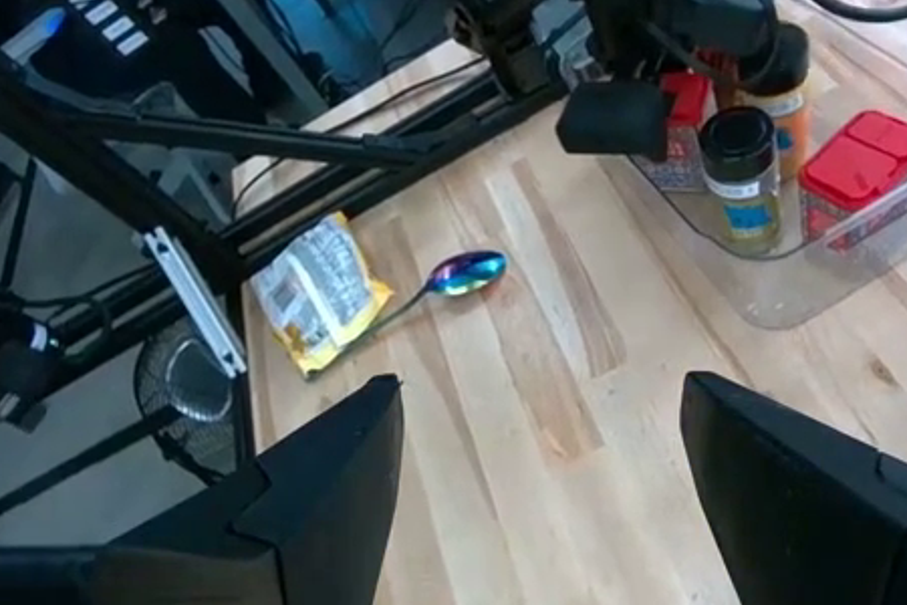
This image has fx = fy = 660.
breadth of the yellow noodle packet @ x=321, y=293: 10.2 cm
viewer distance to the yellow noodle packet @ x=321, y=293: 57.2 cm
